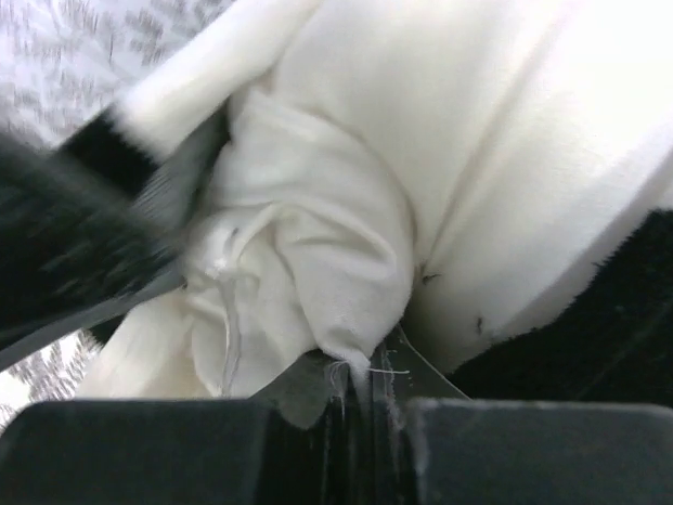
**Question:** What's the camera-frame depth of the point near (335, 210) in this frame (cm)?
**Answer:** Approx. 12.0 cm

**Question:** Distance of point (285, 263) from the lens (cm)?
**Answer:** Approx. 12.2 cm

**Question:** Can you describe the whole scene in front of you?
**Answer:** Dark gripper jaws at the bottom are closed around a gathered end of off-white fabric with a few loose threads. More pale fabric and some black, fuzzy-edged areas surround it, and a blurry dark shape reaches in from the left. Behind it, on the left, is a white surface with a grey leaf-like pattern.

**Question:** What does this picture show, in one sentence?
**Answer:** It shows a close-up of bunched, creased off-white fabric with loose threads, held between the dark jaws of my gripper.

